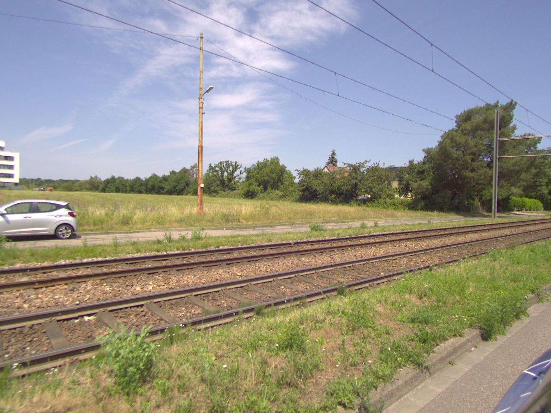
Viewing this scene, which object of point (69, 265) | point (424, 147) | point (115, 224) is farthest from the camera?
point (424, 147)

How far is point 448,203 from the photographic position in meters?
49.0

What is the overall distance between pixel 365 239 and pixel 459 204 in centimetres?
3890

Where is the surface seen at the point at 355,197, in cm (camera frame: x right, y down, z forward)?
(1335, -143, 5795)

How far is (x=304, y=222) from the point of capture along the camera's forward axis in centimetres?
2422

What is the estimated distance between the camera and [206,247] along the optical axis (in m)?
11.3

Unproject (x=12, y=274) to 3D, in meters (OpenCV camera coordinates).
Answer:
(-5.68, 1.41, 7.15)

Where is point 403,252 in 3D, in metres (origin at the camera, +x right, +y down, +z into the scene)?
(4.15, 1.45, 11.30)

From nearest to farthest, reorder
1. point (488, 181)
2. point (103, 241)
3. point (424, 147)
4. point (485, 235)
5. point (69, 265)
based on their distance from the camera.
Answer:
point (69, 265) → point (103, 241) → point (485, 235) → point (488, 181) → point (424, 147)

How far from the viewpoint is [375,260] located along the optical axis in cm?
1018

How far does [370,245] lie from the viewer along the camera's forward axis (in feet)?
44.1

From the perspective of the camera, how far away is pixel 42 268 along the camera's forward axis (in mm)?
7515

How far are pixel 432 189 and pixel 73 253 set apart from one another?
4838 cm

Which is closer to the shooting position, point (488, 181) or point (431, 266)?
point (431, 266)

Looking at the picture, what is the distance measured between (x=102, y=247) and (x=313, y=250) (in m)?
6.50

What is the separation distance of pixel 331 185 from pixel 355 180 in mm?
7794

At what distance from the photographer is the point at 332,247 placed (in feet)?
39.6

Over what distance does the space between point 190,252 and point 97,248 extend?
2.60 m

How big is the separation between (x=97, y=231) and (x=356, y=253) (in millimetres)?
11599

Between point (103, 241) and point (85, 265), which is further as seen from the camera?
point (103, 241)

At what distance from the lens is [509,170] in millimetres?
41368

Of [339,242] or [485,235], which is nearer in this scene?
[339,242]

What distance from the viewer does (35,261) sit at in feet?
27.0
